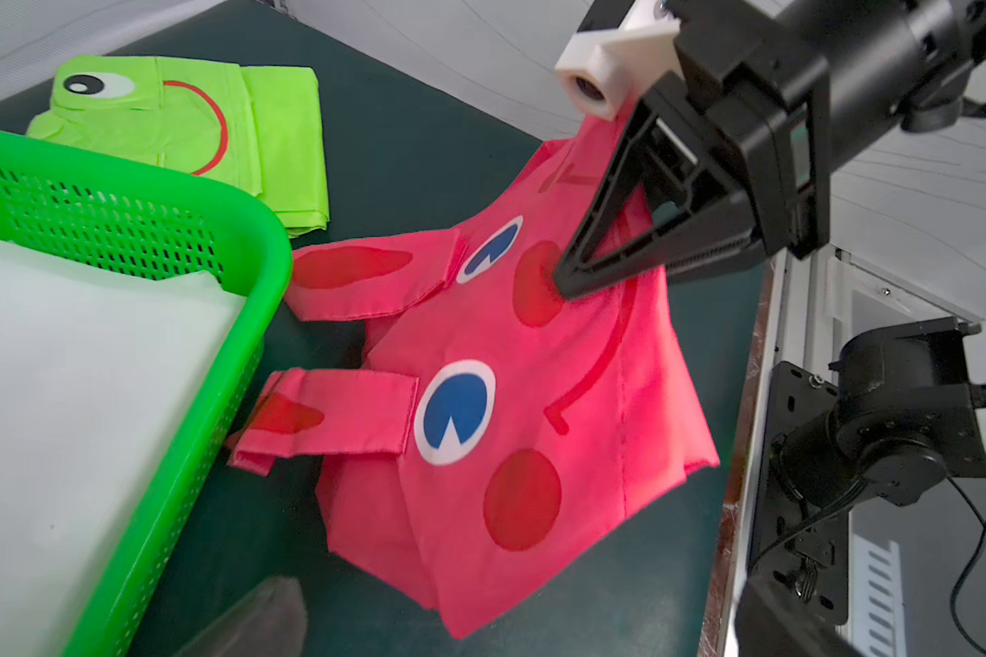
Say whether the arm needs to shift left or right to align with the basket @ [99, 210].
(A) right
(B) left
(B) left
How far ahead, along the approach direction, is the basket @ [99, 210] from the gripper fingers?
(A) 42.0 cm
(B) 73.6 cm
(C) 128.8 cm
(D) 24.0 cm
(D) 24.0 cm
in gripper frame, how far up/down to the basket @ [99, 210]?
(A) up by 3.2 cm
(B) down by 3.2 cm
(A) up by 3.2 cm
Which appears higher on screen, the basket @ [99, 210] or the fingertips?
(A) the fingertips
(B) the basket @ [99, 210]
(B) the basket @ [99, 210]
